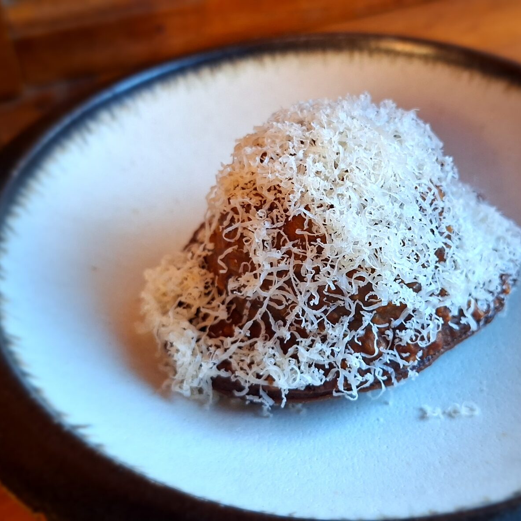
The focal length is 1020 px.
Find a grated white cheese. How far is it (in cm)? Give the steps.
Pixel: (328, 256)
Endpoints: (159, 340), (464, 185)
Apparent span = √((464 - 159)² + (340 - 185)²) = 342 px
Real span ≈ 8.5 cm
Distance = focal length · real span / apparent span = 1020 · 8.5 / 342 = 25.4 cm
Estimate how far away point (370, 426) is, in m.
0.248
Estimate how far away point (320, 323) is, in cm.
25.5
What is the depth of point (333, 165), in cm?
24.9
